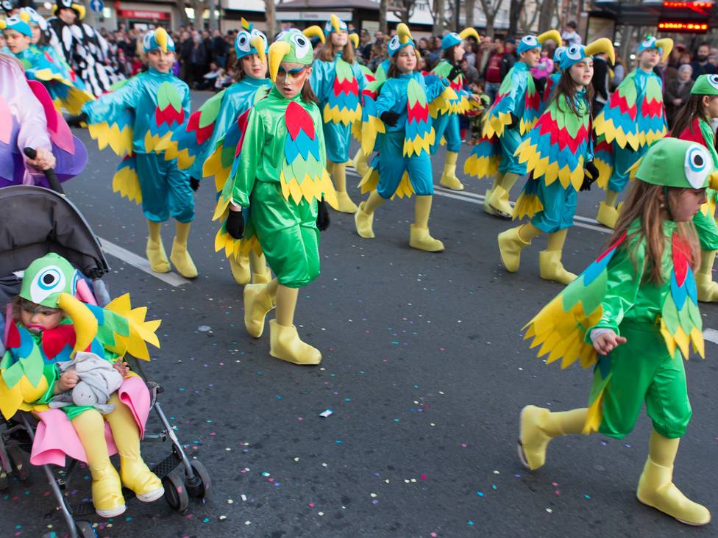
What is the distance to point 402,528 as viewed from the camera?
3.02 m

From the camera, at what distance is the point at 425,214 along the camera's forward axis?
682 centimetres

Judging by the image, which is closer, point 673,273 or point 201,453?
point 673,273

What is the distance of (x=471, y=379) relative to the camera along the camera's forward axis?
4.33 m

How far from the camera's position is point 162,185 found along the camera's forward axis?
565cm

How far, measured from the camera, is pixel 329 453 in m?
3.54

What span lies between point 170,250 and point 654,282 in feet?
15.9

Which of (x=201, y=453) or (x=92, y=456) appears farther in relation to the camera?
(x=201, y=453)

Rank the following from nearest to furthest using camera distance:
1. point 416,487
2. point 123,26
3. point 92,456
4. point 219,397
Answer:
1. point 92,456
2. point 416,487
3. point 219,397
4. point 123,26

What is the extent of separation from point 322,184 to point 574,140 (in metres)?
2.45

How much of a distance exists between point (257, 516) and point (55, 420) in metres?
0.93

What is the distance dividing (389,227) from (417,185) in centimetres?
108

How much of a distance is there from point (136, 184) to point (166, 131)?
0.58 metres

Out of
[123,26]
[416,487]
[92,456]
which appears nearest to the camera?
[92,456]

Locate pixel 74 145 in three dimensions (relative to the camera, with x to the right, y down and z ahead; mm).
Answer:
(-1532, -671, 3874)

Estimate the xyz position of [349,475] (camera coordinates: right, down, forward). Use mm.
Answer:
(-45, 983, 3367)

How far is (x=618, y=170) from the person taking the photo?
7449mm

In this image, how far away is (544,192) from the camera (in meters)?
5.71

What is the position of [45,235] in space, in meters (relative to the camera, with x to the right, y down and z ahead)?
(-1.44, -0.16, 3.31)

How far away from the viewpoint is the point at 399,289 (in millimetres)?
5827

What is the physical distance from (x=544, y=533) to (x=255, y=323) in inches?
97.6

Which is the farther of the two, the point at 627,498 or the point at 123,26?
the point at 123,26

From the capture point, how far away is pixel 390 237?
7.36 meters
